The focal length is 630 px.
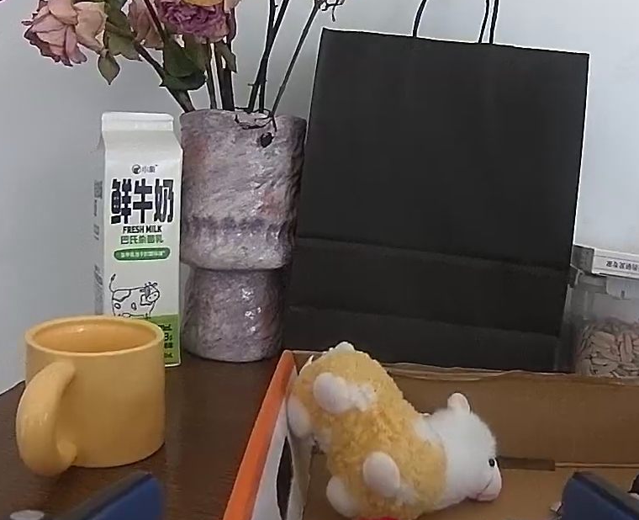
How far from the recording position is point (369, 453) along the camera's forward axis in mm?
304

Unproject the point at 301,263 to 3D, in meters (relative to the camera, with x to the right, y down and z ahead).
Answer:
(-0.017, 0.003, 0.589)

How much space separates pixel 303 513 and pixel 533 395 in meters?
0.177

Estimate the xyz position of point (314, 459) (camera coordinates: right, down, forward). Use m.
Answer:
(-0.004, 0.115, 0.351)

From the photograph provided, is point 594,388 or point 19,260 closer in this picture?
point 594,388

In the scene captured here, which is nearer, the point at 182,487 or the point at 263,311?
the point at 182,487

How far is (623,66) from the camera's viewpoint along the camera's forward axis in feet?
2.028

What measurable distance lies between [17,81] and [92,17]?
314 millimetres

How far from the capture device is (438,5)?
636mm

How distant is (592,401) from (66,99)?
0.669 m

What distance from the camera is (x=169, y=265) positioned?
56.7cm

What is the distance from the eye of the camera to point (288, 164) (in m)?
0.591

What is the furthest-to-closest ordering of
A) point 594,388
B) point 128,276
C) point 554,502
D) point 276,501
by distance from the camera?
point 128,276 > point 594,388 > point 554,502 > point 276,501

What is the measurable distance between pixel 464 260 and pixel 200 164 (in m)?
0.259

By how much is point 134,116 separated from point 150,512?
501 millimetres

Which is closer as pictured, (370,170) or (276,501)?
(276,501)

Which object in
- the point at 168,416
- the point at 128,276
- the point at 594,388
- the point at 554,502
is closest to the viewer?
the point at 554,502

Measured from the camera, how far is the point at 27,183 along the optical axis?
74.3 centimetres

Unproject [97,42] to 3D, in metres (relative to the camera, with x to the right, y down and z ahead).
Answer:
(-0.196, -0.194, 0.507)

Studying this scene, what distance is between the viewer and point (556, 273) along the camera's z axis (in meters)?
0.543

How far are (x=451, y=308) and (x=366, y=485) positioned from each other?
295mm

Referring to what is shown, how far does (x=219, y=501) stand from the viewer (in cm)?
34.3

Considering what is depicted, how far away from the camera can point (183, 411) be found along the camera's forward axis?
47.8 centimetres
